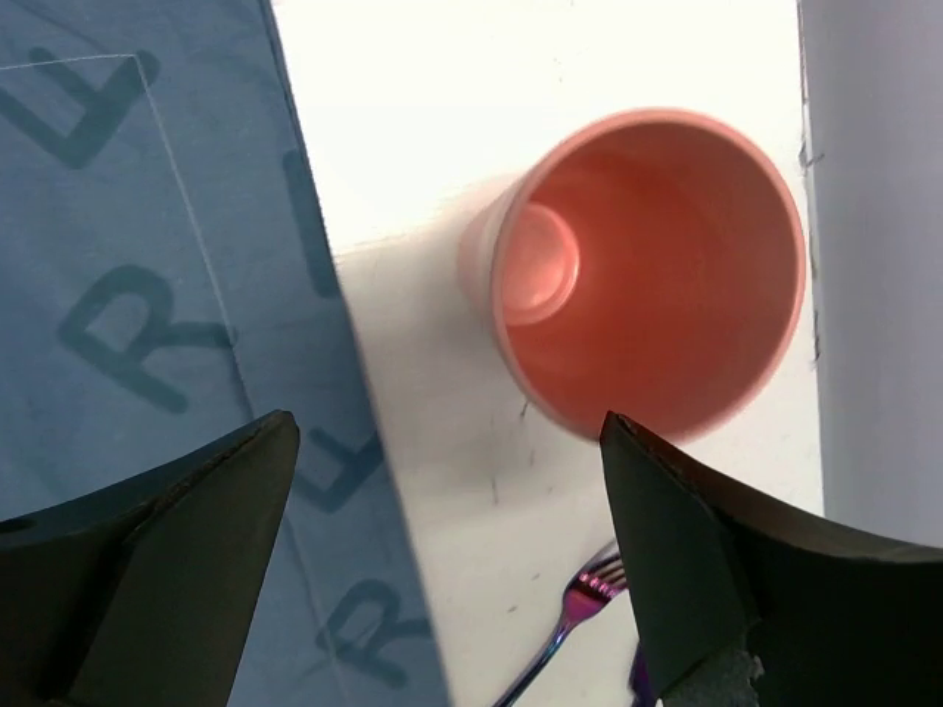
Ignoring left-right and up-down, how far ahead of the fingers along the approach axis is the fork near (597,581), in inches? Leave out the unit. 0.9
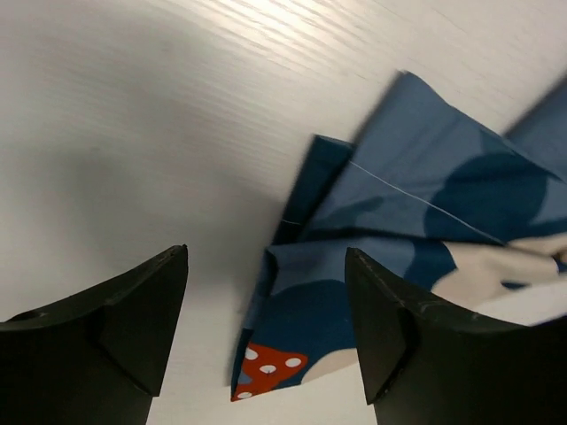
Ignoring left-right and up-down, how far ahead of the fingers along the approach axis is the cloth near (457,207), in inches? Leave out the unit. 2.0
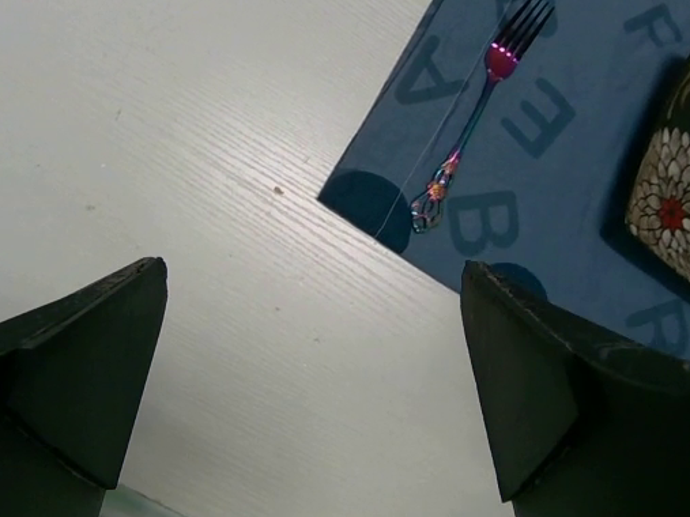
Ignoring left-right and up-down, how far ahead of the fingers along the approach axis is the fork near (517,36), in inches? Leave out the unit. 11.6
